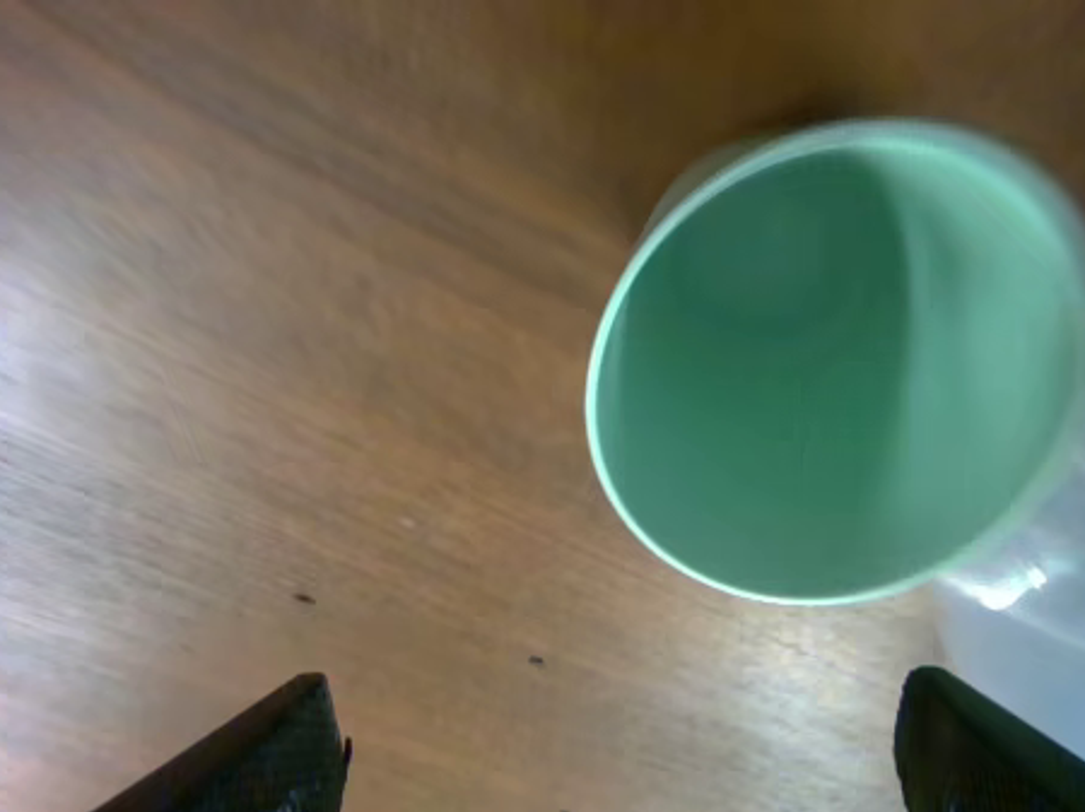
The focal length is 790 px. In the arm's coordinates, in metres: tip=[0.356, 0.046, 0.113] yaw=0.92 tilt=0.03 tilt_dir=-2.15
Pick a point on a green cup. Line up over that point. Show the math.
Green cup: at (852, 350)
Spot straight below the gripper: (628, 535)
Error right in the image ≈ 0.050 m
Error up in the image ≈ 0.010 m
Image right, in the arm's axes = (cos(yaw), sin(yaw)) = (cos(0.92), sin(0.92)) = (0.606, 0.796)
Image up, in the arm's axes = (-sin(yaw), cos(yaw)) = (-0.796, 0.606)
Move = error right * image right + error up * image up = 0.050 * (0.606, 0.796) + 0.010 * (-0.796, 0.606) = (0.022, 0.046) m
Goal = tip + move = (0.356, 0.046) + (0.022, 0.046) = (0.378, 0.092) m
Length of the move = sqrt(0.022^2 + 0.046^2) = 0.051 m
Already lined up (within 0.02 m)? 0.051 >= 0.02, so no
